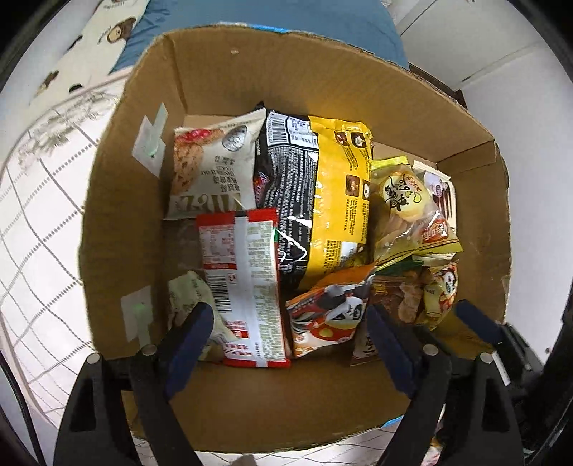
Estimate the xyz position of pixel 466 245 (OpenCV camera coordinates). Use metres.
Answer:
(0.215, 0.004, 0.202)

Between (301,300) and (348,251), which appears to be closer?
(301,300)

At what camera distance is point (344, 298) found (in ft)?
0.466

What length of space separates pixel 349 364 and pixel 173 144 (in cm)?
25.1

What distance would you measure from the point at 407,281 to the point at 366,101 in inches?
6.25

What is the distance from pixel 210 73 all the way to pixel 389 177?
0.176 m

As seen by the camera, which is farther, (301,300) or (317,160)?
(317,160)

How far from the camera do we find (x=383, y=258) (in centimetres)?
16.1

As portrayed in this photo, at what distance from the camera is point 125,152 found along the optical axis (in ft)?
0.306

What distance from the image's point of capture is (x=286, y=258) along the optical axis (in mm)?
161

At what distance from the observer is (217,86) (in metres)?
0.138

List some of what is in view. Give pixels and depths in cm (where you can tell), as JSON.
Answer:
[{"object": "clear yellow pastry bag", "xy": [412, 210]}, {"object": "cardboard box", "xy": [118, 229], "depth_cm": 9.8}, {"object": "orange panda bag", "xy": [327, 316], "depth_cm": 14.0}, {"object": "red-and-white packet", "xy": [245, 287], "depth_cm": 15.6}, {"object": "black-and-yellow bag", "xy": [322, 200], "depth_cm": 16.3}, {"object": "oat cookie pack", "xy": [205, 170], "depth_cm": 14.2}]

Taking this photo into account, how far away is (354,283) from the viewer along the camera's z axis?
0.141 m

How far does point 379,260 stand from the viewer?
0.161m

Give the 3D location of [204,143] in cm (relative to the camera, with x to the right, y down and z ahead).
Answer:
(-6.0, -7.1, 14.2)

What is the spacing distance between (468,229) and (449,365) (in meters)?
0.221

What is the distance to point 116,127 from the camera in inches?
3.07

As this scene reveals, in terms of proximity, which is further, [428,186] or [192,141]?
[428,186]
